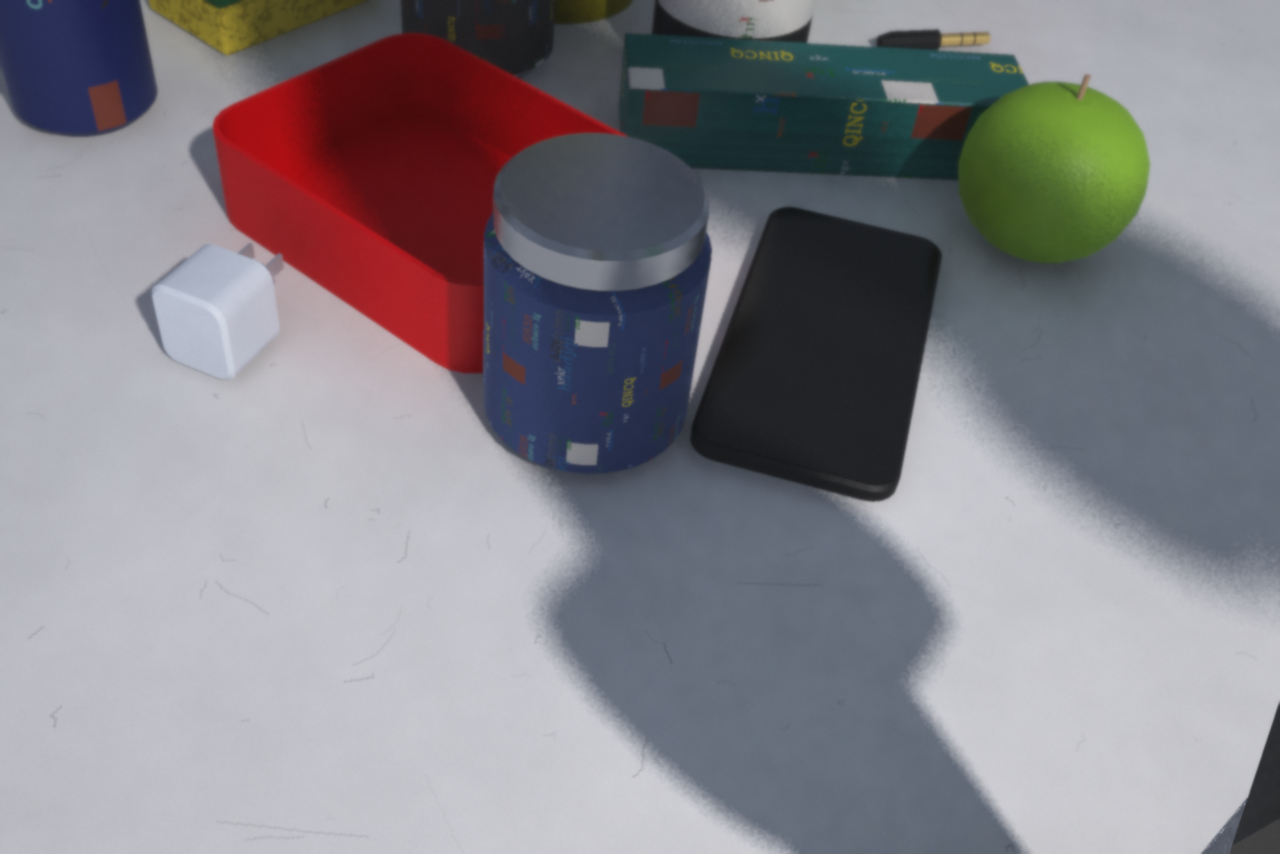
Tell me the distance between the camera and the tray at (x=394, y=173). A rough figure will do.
55 cm
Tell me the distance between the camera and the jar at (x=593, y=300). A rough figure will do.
39 cm
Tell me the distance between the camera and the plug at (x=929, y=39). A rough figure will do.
67 cm
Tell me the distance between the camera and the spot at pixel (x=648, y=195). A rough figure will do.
40 cm
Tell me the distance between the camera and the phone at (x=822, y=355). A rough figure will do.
49 cm
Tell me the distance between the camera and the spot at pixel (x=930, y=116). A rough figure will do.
57 cm
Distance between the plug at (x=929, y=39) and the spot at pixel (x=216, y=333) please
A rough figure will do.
41 cm
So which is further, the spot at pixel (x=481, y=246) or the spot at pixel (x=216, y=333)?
The spot at pixel (x=481, y=246)
